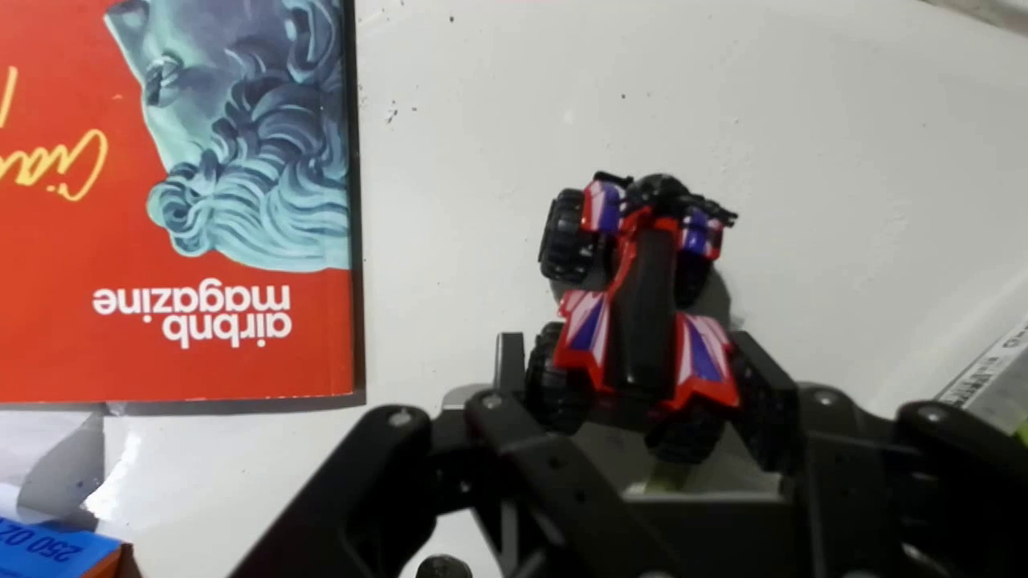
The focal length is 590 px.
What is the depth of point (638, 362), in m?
0.14
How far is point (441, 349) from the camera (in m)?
0.21
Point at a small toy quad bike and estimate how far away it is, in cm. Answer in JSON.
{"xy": [630, 372], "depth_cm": 13.6}
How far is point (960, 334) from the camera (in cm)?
21.4
